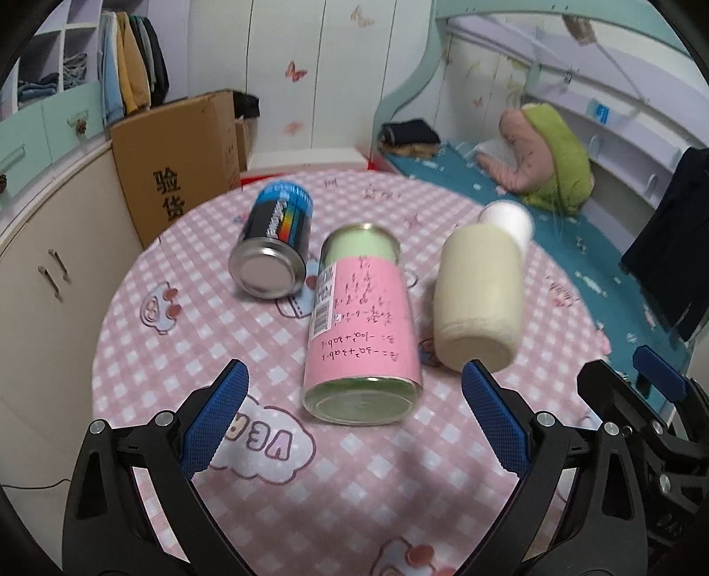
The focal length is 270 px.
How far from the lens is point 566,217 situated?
116.3 centimetres

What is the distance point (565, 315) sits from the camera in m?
0.247

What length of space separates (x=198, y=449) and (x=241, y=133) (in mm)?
1358

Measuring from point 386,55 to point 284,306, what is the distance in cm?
166.1

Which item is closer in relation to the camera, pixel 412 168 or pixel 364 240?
pixel 364 240

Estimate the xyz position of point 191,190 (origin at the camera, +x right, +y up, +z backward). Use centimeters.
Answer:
(-60.5, 34.9, -82.4)

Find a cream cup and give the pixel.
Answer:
(478, 296)

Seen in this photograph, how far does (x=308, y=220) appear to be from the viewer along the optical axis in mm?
254

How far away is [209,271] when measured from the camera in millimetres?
252

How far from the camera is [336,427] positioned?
16.0 centimetres

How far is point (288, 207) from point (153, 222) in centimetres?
99.1

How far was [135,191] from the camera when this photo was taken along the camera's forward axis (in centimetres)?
73.2

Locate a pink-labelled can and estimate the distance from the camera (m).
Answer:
(361,336), 0.136 m

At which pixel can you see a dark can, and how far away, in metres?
(274, 246), 0.193 metres

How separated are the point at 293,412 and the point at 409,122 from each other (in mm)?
1615

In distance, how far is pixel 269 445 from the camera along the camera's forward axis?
0.146 meters

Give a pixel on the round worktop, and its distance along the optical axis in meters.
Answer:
(133, 354), 0.172 meters

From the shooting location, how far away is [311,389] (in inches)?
5.06

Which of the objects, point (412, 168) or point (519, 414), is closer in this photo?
point (519, 414)

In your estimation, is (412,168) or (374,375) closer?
(374,375)

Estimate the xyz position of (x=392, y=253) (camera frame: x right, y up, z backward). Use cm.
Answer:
(2.7, 2.4, -20.5)
